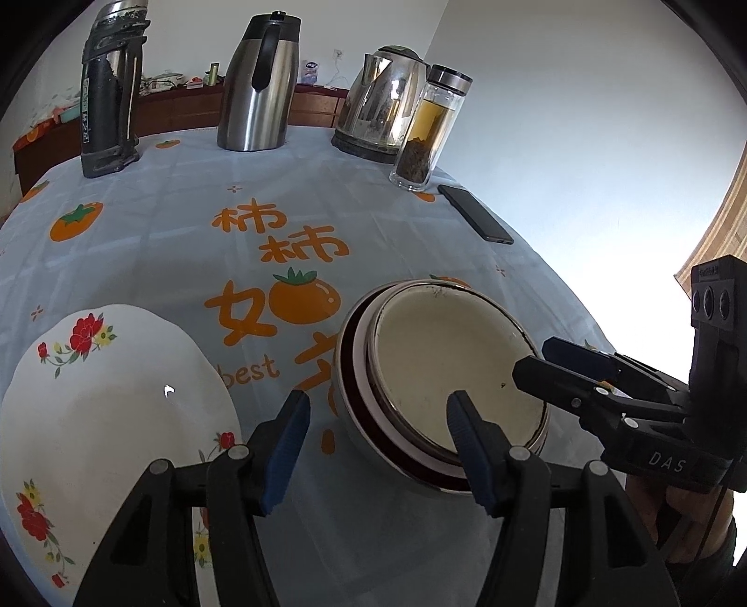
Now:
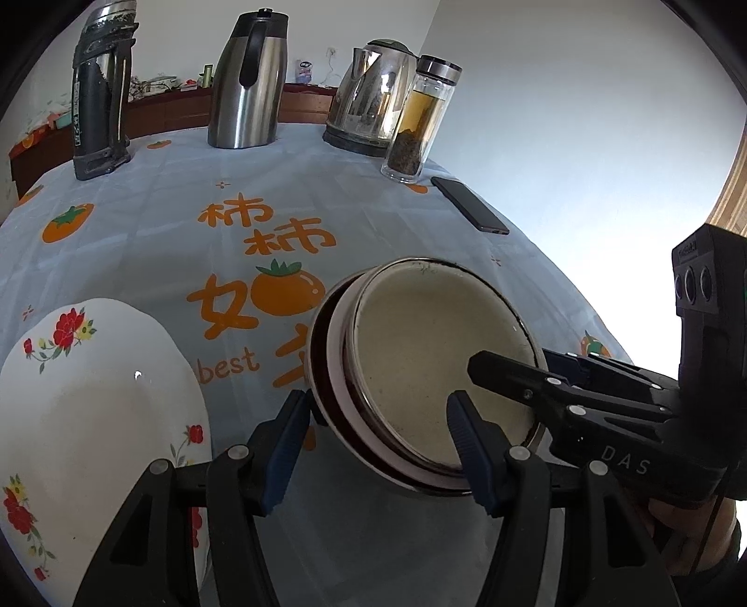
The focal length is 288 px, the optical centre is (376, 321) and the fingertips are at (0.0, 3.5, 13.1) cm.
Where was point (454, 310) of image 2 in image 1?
[466, 325]
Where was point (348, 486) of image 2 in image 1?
[366, 487]
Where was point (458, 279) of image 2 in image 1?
[468, 302]
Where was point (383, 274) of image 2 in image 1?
[399, 296]
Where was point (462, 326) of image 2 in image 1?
[473, 340]
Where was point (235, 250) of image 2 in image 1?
[250, 257]
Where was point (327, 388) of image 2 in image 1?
[357, 397]
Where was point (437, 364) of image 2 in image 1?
[450, 375]
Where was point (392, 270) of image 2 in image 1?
[407, 292]
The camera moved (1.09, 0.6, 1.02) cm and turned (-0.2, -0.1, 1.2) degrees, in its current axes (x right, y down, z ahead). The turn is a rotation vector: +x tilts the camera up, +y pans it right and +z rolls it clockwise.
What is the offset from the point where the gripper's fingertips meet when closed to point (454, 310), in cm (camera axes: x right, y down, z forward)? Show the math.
Match in image 1: (466, 325)
Lens distortion: small
With the camera's turn undone = (466, 325) rotated by (0.2, 0.1, -1.2) degrees = (467, 322)
Shift in x = 467 - 454 = 13 px
Pixels from centre = 467 - 376 = 91 px
Depth = (focal length * move right - pixels from centre * move ahead) / shift = (288 * 1.09 - 91 * 1.02) / 13 = (313.92 - 92.82) / 13 = 221.1 / 13 = 17.0 cm
Right of the camera = (x - centre x) * depth / focal length = (454 - 376) * 17.0 / 288 = 4.6 cm
Down from the camera = (y - centre y) * depth / focal length = (310 - 321) * 17.0 / 288 = -0.6 cm
From the fingertips = (right, down, depth) - fingertips = (4.6, -0.6, 17.0) - (0.0, 3.5, 13.1) = (4.6, -4.1, 3.9) cm
If I closed now, would that point be between the fingertips? no
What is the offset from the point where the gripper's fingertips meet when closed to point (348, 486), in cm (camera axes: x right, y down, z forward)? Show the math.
Match in image 1: (366, 487)
Lens distortion: too large to triangulate
Depth: about 13.4 cm
Right of the camera: about -1.5 cm
Down from the camera: about 8.7 cm
From the fingertips = (right, down, depth) - fingertips = (-1.5, 8.7, 13.4) - (0.0, 3.5, 13.1) = (-1.5, 5.2, 0.3) cm
If I closed now, would that point be between the fingertips? no
